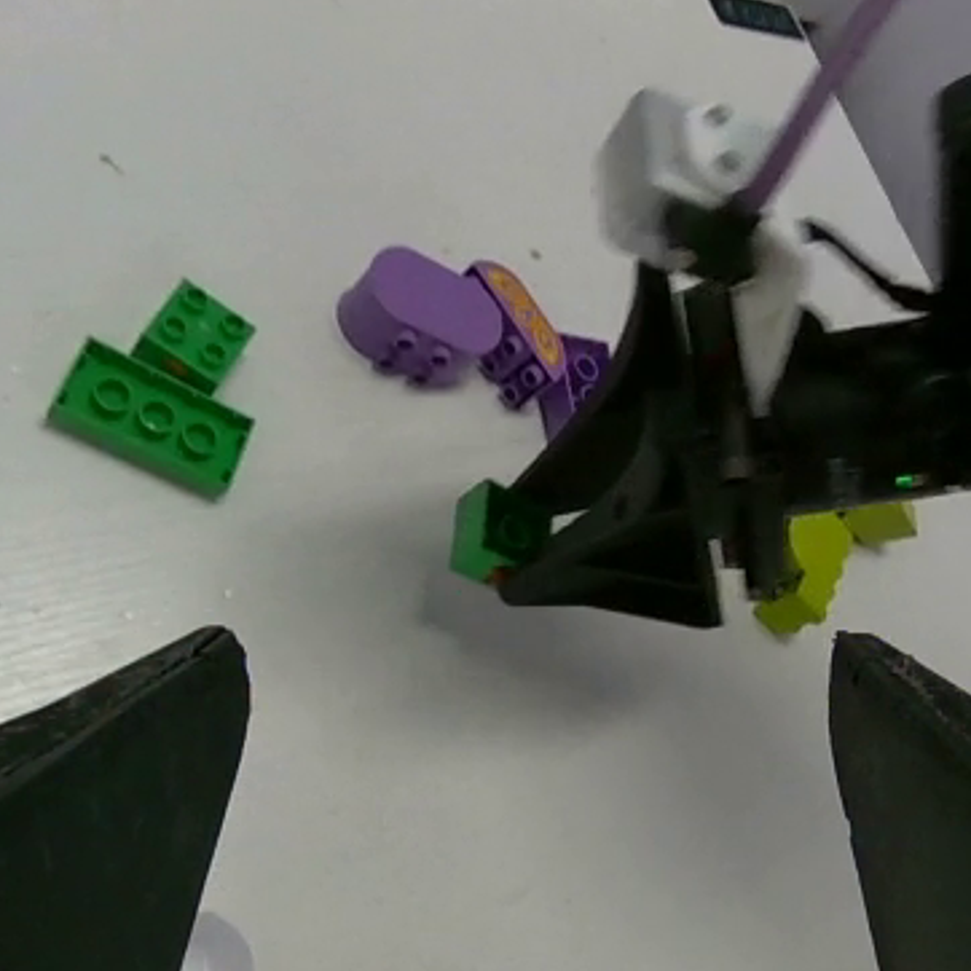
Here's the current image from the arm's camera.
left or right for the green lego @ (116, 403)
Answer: left
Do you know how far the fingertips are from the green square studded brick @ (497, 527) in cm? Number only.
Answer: 23.4
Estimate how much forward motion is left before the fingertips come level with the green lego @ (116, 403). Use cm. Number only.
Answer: 18.5
